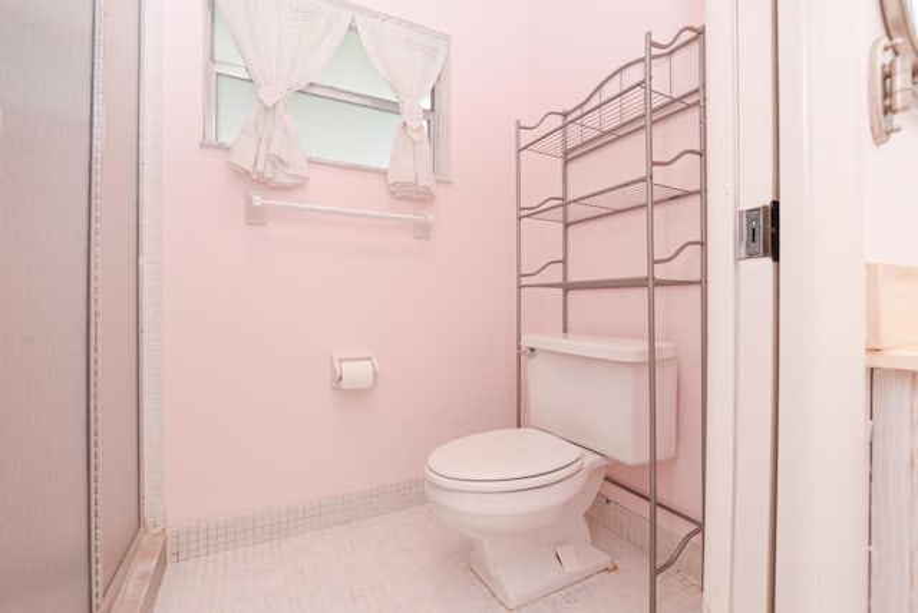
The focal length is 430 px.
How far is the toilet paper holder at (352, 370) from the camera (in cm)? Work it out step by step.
Edge pixels: (332, 371), (378, 371)
Actual size ≈ 16.2 cm
Size in pixels = 378 − 332 = 46 px
Distance = focal length × actual size ÷ size in pixels = 430 × 16.2 ÷ 46 = 151.4 cm
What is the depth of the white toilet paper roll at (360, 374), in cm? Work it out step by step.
Edge pixels: (340, 374), (376, 374)
Actual size ≈ 12.4 cm
Size in pixels = 376 − 340 = 36 px
Distance = focal length × actual size ÷ size in pixels = 430 × 12.4 ÷ 36 = 148.1 cm
